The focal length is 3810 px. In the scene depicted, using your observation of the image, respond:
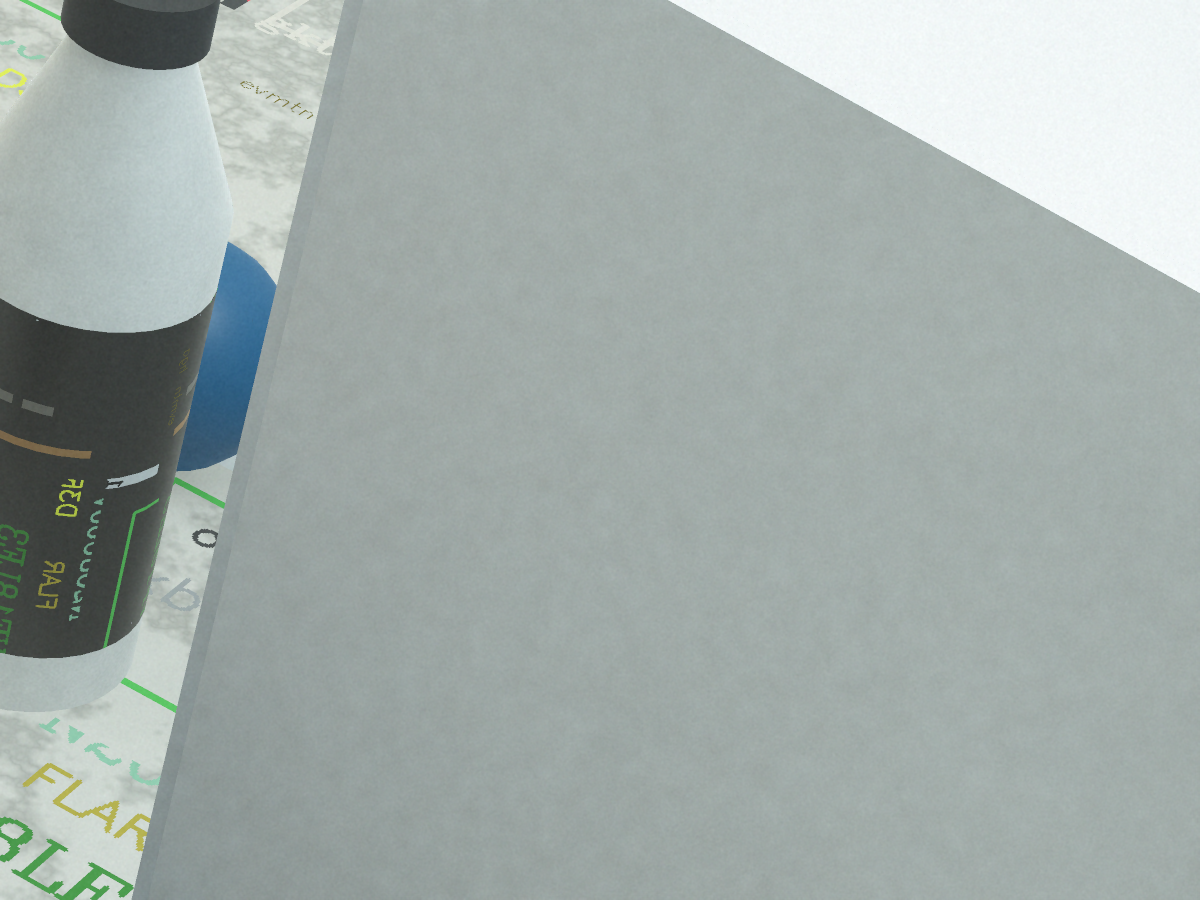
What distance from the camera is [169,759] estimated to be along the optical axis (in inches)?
22.57

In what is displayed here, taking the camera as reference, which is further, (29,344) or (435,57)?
(29,344)

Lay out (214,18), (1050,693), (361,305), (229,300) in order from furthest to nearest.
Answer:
(229,300)
(214,18)
(361,305)
(1050,693)

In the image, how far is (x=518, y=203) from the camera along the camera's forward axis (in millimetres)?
493

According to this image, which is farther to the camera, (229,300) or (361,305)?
(229,300)

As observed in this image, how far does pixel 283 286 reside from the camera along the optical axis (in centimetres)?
52.6

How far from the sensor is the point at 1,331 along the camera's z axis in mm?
765

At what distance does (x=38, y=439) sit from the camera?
2.543ft

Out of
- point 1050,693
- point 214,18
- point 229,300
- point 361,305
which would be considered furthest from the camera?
point 229,300

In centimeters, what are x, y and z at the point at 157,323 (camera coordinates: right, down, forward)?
(-8.9, -2.5, 76.6)

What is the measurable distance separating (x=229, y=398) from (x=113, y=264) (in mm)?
120

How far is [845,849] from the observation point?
19.70 inches

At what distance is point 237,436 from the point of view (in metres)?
0.88

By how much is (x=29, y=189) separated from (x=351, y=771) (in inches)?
9.41

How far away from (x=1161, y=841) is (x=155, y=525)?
0.38 meters

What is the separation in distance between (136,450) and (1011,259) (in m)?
0.36

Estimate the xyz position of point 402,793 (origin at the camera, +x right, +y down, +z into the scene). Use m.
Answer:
(-0.028, 0.049, 0.543)

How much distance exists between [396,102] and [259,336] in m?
0.38

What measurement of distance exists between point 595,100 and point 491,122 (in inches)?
0.68

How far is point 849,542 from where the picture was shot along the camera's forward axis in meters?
0.48

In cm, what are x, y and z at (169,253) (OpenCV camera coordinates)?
(-8.5, -3.9, 75.7)

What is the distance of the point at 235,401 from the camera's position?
871 mm
